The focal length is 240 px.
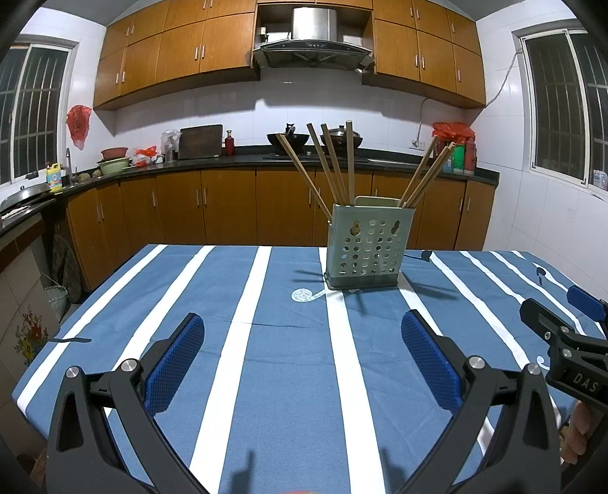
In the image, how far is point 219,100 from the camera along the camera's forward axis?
173.9cm

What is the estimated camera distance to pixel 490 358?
0.733ft

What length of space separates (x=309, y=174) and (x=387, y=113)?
1090 mm

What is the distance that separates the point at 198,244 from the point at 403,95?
7.226 feet

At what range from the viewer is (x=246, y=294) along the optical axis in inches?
14.56

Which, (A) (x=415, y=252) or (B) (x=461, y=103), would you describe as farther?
(B) (x=461, y=103)

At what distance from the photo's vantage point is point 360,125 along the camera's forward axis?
186.5 centimetres

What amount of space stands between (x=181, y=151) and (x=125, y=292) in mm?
1940

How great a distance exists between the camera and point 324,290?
0.392 metres

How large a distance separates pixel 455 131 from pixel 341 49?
4.088 feet

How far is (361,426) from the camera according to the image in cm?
17.2

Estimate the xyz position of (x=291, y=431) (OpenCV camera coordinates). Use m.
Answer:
(-0.011, 0.168, 0.169)

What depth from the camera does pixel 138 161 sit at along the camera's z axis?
1.726 m

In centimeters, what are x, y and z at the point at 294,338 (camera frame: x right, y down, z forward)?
(-1.2, 11.6, 28.9)

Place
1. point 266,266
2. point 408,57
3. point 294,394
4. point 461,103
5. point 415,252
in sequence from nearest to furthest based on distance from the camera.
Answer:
point 294,394
point 266,266
point 415,252
point 408,57
point 461,103

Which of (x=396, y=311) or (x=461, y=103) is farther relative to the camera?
(x=461, y=103)

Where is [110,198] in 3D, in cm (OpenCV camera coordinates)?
(-147.0, -36.8, 134.0)

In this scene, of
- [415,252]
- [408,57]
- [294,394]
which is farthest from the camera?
[408,57]

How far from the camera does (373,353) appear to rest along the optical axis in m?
0.264

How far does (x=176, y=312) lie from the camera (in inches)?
12.20

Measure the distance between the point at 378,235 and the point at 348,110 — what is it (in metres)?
1.893

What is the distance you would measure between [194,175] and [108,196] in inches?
29.55

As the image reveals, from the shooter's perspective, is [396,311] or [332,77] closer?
[396,311]
